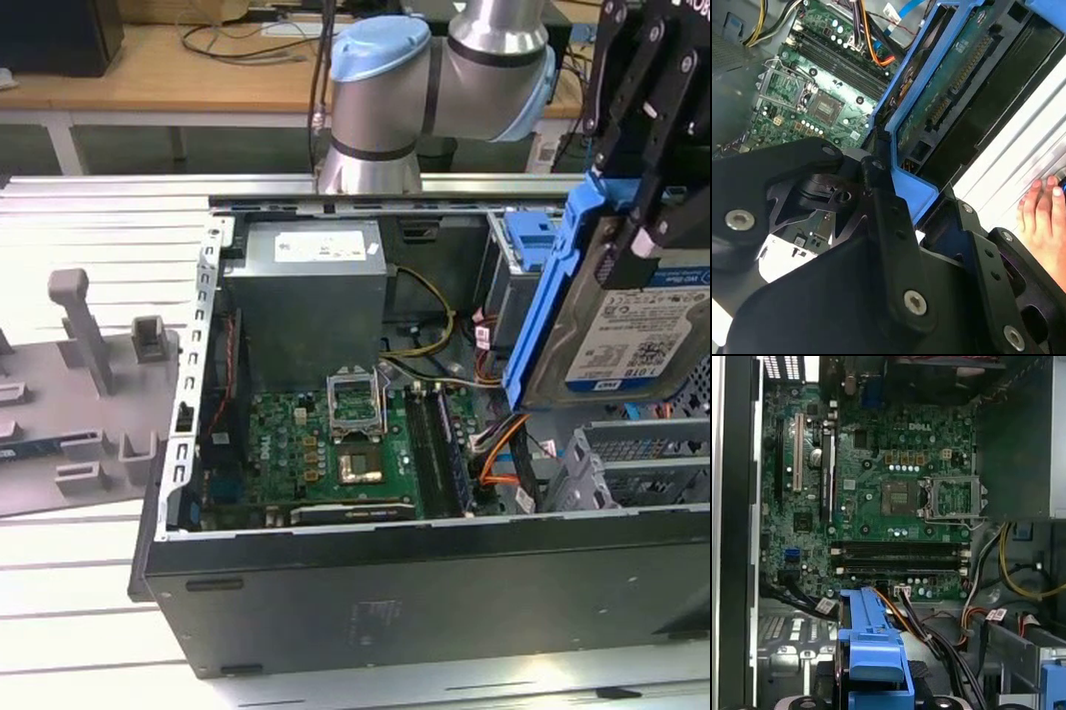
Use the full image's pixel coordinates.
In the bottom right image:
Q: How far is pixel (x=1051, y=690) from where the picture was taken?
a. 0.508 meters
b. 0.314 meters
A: b
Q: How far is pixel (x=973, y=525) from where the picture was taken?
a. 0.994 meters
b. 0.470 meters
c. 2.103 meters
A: b
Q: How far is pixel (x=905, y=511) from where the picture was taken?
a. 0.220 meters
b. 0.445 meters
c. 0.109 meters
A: b
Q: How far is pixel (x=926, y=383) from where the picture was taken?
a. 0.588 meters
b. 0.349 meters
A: b
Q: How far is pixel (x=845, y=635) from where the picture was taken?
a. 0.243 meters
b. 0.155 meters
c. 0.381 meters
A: b
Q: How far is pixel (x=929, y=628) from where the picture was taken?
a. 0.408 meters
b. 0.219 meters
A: a
